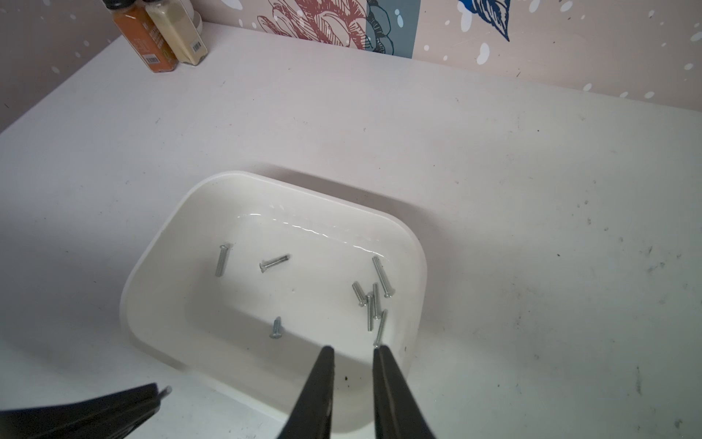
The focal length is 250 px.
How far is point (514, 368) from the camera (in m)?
0.24
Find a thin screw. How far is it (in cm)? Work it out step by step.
Pixel: (388, 288)
Endpoints: (377, 256), (390, 296)
Size in pixels = √((390 - 377)² + (296 - 256)²) = 42 px
Actual size ≈ 4.4 cm
Distance from the camera = focal length · actual size / size in pixels = 250 · 4.4 / 42 = 26.2 cm
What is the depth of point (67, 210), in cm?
32.2
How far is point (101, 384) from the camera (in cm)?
23.6
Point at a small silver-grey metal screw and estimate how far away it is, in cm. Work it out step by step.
Pixel: (267, 264)
Endpoints: (260, 268), (287, 254)
Size in pixels = √((287 - 260)² + (268 - 254)²) = 30 px
Actual size ≈ 3.3 cm
Distance from the camera = focal length · actual size / size in pixels = 250 · 3.3 / 30 = 27.5 cm
